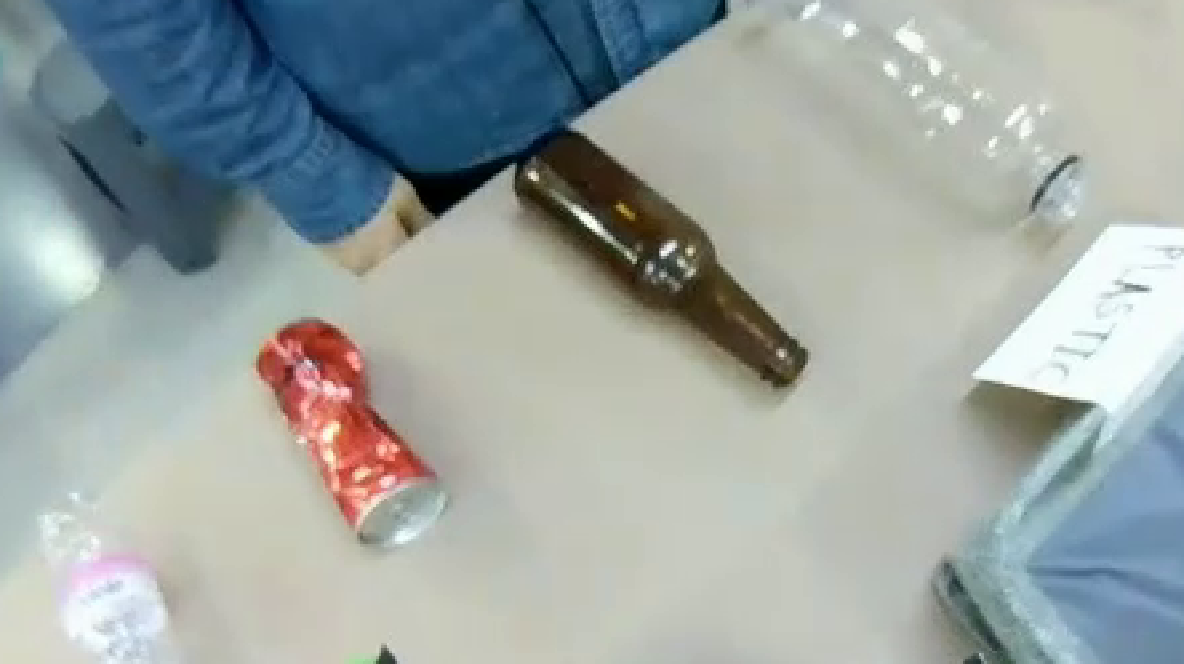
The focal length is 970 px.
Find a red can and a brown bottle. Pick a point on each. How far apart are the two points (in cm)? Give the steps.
Red can: at (382, 486), depth: about 46.8 cm
Brown bottle: at (609, 212), depth: about 49.6 cm
Difference across the image: about 18.2 cm
Depth difference = 49.6 - 46.8 = 2.8 cm
Distance = sqrt(difference across the image^2 + depth difference^2) = sqrt(18.2^2 + 2.8^2) = 18.4 cm
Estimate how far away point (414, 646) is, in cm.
48.6
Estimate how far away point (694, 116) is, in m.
0.568
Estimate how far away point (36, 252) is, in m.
2.008
